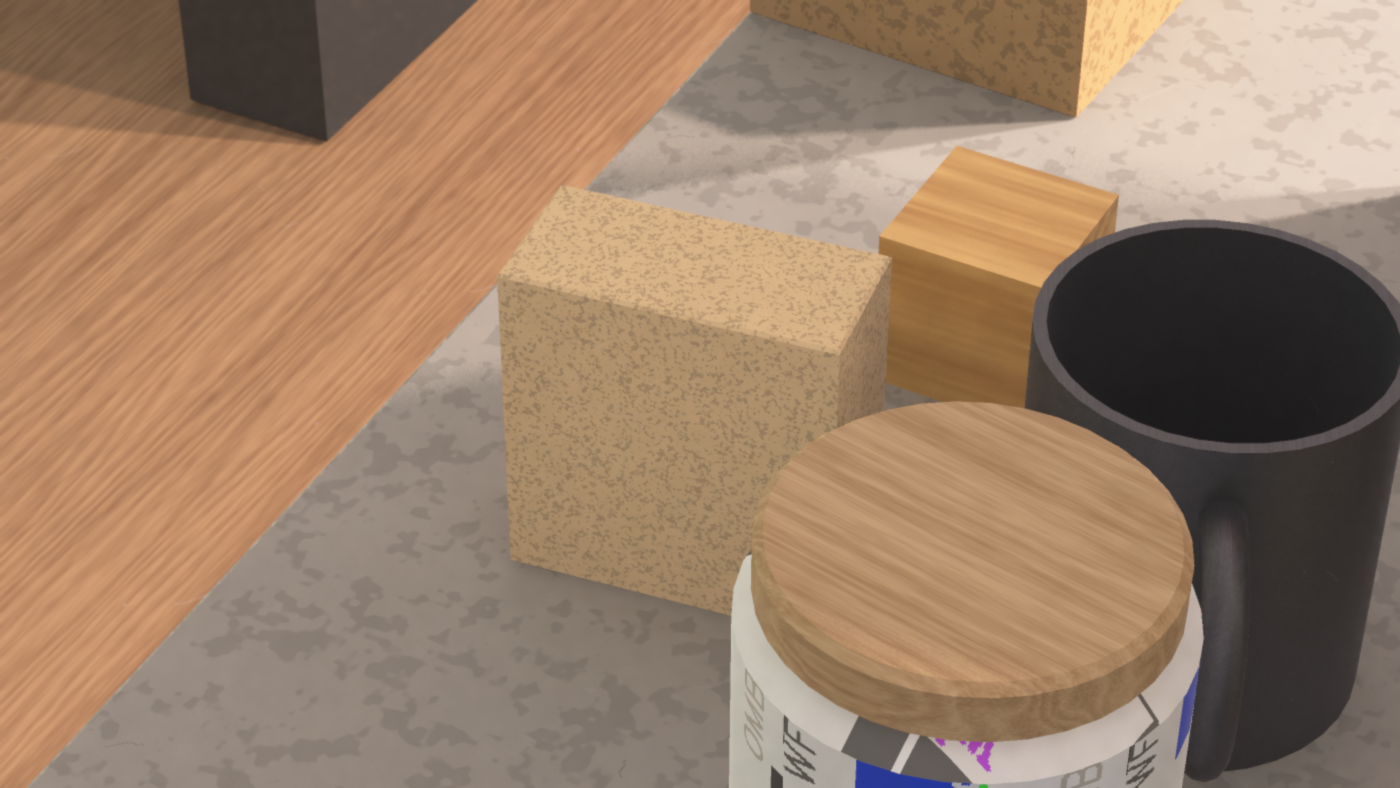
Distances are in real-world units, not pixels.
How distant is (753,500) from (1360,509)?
136 millimetres

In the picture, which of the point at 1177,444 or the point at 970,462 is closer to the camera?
the point at 970,462

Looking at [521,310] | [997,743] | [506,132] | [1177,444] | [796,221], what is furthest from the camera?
[506,132]

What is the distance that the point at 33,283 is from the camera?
186.8 cm

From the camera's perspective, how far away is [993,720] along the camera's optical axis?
54.9cm

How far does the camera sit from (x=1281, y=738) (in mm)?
687

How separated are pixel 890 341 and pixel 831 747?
0.785 feet

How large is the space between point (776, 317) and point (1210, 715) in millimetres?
129

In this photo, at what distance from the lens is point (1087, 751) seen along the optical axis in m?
0.558

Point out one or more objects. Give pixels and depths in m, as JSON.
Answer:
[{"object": "mug", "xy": [1249, 511], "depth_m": 0.639}, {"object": "block", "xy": [979, 273], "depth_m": 0.759}]

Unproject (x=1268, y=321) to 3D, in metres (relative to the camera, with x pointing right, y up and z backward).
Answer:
(0.129, 0.016, -0.701)

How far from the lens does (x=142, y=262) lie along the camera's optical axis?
188.5cm

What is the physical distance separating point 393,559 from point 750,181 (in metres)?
0.180

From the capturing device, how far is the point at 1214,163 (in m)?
0.872

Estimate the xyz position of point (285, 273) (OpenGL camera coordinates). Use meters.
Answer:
(-0.251, 0.073, -1.877)

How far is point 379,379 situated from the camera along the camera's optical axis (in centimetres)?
179.7

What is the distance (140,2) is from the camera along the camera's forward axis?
2.116 meters

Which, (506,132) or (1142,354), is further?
(506,132)
